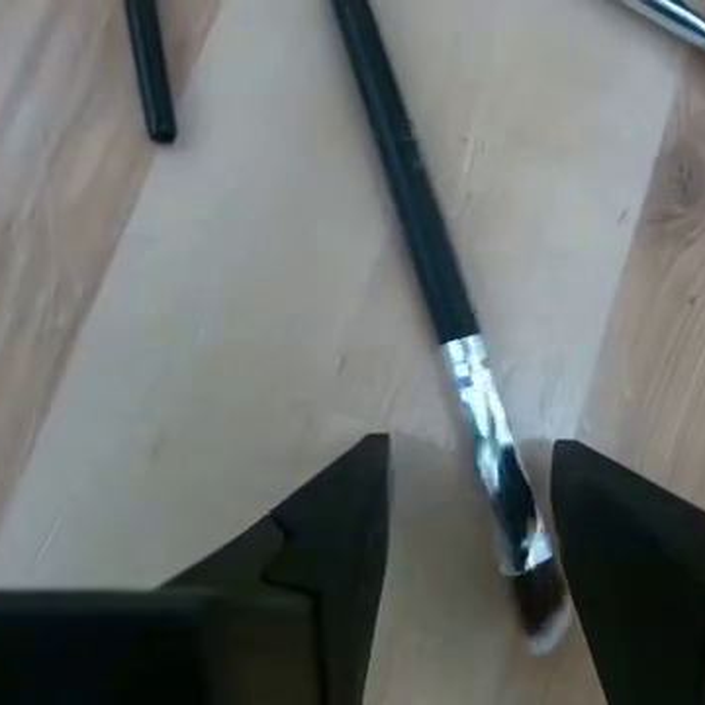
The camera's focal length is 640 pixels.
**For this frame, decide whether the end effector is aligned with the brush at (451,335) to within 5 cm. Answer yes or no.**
Yes.

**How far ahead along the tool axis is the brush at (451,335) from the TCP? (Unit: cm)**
1.1

